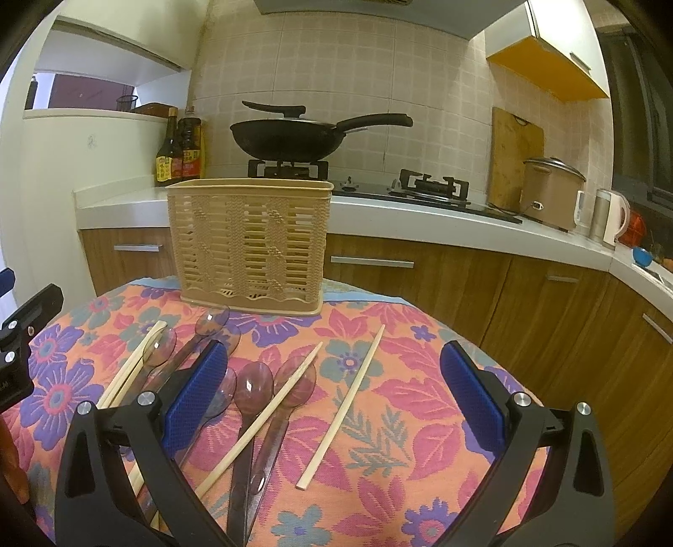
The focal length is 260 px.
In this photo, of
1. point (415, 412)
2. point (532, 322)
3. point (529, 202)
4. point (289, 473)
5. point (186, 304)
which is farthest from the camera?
point (529, 202)

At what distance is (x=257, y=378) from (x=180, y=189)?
0.21 m

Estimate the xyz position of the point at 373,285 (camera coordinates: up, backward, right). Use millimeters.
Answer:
(-20, -468, 69)

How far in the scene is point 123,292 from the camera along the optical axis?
0.931 ft

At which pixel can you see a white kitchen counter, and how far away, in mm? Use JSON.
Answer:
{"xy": [421, 213], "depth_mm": 396}

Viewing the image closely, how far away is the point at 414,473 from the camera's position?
0.13 metres

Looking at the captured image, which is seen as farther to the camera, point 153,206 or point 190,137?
point 190,137

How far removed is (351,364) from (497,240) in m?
0.37

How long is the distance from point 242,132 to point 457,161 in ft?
2.71

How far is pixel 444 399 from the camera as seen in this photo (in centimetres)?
19.6

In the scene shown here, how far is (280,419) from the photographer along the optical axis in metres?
0.17

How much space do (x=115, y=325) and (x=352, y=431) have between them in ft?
0.94

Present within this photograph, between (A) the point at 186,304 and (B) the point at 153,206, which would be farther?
(B) the point at 153,206

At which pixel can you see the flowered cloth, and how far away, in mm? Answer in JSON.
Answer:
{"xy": [421, 396], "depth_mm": 201}

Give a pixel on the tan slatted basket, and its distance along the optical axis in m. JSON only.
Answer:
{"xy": [250, 248], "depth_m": 0.263}

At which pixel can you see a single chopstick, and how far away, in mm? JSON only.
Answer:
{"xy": [343, 410], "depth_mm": 185}

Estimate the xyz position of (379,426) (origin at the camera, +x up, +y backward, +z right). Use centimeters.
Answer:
(-11.7, -17.2, 3.3)

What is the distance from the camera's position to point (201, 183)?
29.1cm

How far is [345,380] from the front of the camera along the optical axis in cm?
21.6

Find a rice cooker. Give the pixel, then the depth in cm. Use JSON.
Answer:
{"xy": [551, 192], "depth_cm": 62.3}

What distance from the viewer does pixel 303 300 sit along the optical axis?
0.968 feet

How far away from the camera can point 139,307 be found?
0.26 metres
